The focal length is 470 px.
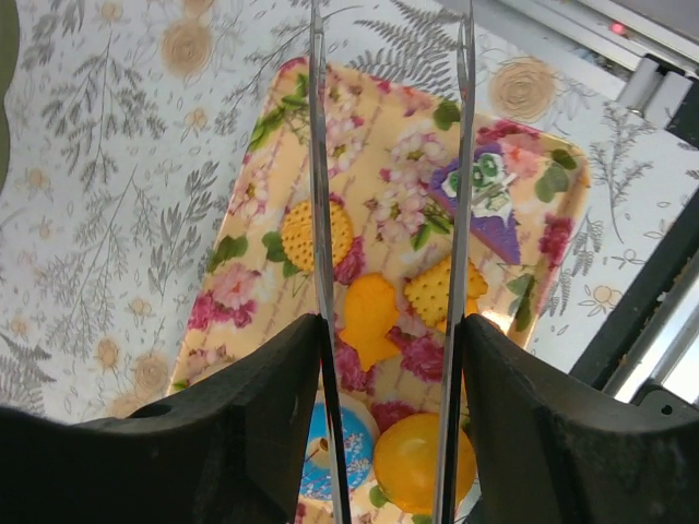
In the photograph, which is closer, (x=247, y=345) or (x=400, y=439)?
(x=400, y=439)

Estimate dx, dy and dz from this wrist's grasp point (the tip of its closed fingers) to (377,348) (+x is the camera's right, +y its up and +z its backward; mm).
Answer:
(5, -36, -154)

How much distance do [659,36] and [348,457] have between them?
1.093 ft

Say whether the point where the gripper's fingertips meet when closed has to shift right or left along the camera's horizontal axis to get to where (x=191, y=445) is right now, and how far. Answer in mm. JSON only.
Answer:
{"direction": "left", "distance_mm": 32}

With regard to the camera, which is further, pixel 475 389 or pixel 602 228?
pixel 602 228

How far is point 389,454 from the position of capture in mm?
281

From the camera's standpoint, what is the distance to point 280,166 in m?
0.331

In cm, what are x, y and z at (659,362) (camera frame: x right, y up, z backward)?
(19.1, -6.3, -27.3)

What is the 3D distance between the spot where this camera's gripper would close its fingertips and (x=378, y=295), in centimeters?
14.6

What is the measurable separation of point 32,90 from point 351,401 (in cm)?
34.0

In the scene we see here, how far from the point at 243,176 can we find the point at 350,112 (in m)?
0.083

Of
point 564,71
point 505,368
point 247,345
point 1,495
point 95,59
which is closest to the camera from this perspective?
point 1,495

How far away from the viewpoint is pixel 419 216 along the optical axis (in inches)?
12.02

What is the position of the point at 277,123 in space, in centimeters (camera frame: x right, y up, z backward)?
(-4.8, 9.4, -33.0)

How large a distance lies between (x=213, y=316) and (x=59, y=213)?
0.495ft

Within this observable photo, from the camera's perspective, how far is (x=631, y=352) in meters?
0.284

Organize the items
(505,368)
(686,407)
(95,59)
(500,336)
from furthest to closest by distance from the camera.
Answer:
(95,59)
(686,407)
(500,336)
(505,368)

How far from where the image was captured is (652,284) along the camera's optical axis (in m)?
0.284

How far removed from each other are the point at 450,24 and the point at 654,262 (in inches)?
7.95

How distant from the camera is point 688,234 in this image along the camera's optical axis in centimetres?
28.0

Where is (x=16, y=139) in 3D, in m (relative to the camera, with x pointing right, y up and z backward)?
(-0.256, 0.095, -0.389)

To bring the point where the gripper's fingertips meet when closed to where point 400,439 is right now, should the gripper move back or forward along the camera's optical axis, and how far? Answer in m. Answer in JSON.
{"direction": "forward", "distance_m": 0.132}

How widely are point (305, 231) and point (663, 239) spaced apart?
0.750ft

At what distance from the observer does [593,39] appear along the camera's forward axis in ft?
0.963

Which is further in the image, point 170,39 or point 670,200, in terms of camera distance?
point 170,39

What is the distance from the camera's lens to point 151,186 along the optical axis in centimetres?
36.0

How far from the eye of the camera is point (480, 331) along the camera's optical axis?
12.4 cm
